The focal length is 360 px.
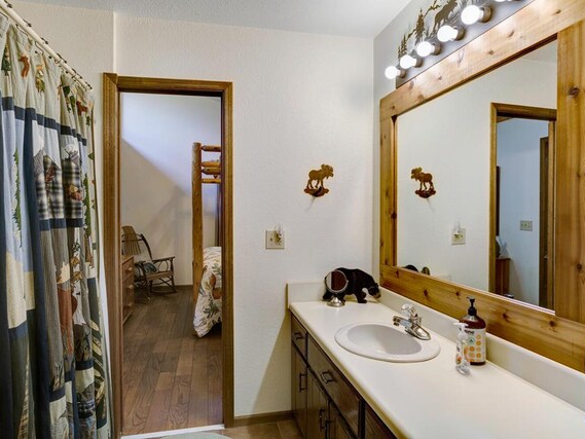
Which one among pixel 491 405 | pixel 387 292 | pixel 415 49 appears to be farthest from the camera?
pixel 387 292

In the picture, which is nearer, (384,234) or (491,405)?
(491,405)

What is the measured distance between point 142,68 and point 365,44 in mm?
1337

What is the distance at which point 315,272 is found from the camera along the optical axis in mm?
2229

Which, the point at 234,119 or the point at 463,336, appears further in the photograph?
the point at 234,119

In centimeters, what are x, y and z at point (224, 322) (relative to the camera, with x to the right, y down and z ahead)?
(-40, 61, 214)

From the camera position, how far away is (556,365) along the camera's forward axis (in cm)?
108

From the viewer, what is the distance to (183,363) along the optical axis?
3022 millimetres

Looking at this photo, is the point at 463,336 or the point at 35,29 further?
the point at 35,29

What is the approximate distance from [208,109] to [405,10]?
434 centimetres

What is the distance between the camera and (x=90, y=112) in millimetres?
1816

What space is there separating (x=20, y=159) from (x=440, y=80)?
167cm

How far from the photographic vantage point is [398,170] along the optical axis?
203 centimetres

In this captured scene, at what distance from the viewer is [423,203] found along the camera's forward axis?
1.85m

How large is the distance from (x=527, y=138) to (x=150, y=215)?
206 inches

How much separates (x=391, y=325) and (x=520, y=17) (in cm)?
132

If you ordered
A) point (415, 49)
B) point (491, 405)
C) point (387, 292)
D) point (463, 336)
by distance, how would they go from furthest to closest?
point (387, 292), point (415, 49), point (463, 336), point (491, 405)

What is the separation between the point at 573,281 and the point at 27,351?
1.63 m

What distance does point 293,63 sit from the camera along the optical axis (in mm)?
2158

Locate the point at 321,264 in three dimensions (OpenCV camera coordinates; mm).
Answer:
(179, 281, 2237)

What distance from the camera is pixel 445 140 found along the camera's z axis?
5.55 ft

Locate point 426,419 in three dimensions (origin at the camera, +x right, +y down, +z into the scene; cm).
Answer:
(35, 52, 94)

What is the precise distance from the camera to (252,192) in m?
2.14
